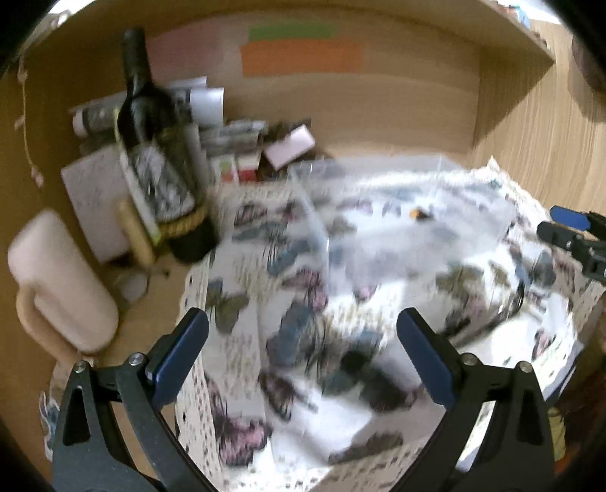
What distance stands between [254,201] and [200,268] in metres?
0.119

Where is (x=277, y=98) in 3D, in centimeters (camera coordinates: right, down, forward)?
(-4.2, -24.3, 33.3)

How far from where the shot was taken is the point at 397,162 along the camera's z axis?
0.307 meters

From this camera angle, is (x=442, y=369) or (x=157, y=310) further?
(x=157, y=310)

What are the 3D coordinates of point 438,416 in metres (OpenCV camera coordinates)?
(0.102, 0.130, 0.116)

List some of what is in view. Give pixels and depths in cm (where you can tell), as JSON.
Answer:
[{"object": "box", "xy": [398, 212], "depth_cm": 32.2}, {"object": "cloth", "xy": [265, 302], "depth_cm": 21.4}, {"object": "dark wine bottle", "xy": [159, 151], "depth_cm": 17.9}, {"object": "cream mug", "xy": [57, 280]}]

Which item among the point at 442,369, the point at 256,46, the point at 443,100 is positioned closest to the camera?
the point at 442,369

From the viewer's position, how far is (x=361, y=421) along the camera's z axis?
0.126 meters

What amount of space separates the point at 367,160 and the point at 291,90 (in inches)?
7.12

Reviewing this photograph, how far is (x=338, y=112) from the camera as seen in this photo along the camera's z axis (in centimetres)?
36.5

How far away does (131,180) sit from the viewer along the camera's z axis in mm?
217

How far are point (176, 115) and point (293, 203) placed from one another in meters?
0.201

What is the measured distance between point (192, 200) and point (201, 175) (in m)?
0.051

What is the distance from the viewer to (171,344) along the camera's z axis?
74 millimetres

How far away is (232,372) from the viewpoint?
6.20 inches

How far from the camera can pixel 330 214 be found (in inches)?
12.70

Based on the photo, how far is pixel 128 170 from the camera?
208 millimetres

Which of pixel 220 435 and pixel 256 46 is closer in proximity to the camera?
pixel 220 435
